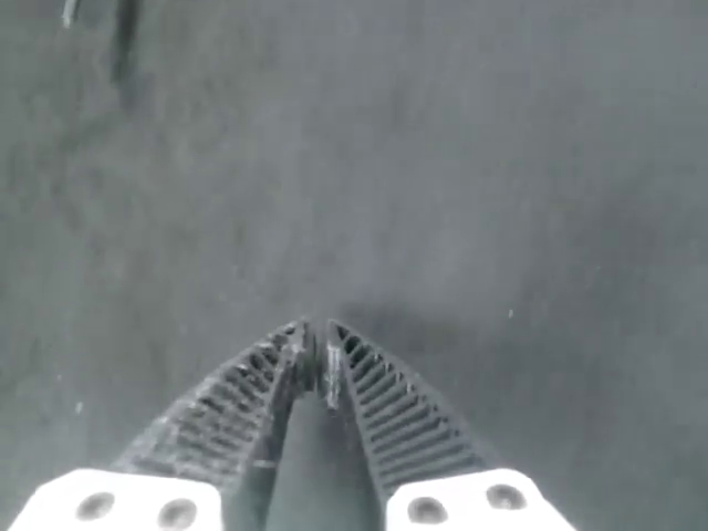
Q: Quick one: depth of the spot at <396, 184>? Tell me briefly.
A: Somewhere near 146 mm.
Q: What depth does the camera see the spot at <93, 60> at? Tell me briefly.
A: 136 mm from the camera.
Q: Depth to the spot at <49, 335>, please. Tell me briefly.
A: 128 mm from the camera.
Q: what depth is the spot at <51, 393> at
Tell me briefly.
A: 128 mm or so.
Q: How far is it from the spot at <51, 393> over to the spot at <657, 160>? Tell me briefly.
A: Around 189 mm.
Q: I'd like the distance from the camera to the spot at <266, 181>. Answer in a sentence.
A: It's 139 mm away.
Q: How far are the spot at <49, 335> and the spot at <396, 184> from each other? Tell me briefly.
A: Approximately 100 mm.
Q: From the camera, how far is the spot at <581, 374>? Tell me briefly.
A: Looks like 153 mm.
